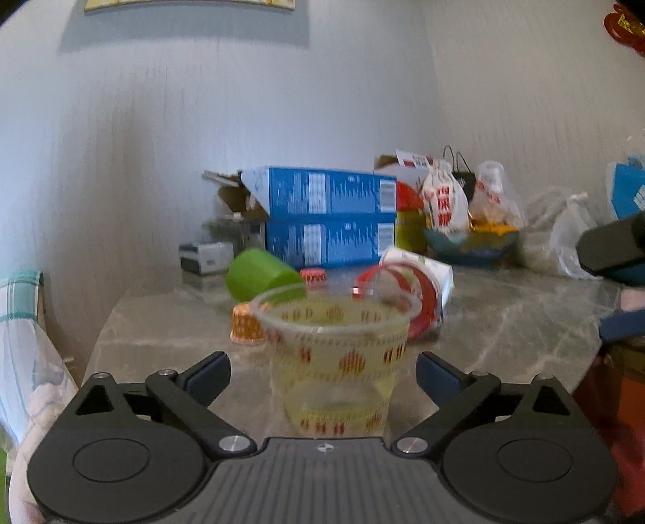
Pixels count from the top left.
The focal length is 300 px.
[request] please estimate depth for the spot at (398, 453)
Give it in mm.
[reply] 57
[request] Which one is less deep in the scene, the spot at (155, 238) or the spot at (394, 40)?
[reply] spot at (155, 238)
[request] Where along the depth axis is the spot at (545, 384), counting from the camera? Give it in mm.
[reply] 75
